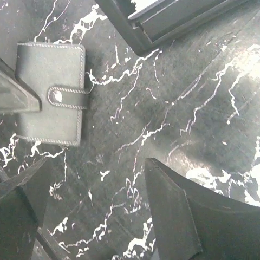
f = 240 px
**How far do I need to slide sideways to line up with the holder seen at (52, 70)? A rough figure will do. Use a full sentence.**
Measured sideways from the fingers, the position of the holder seen at (52, 70) is 5 cm to the left.

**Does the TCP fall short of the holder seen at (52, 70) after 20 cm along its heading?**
No

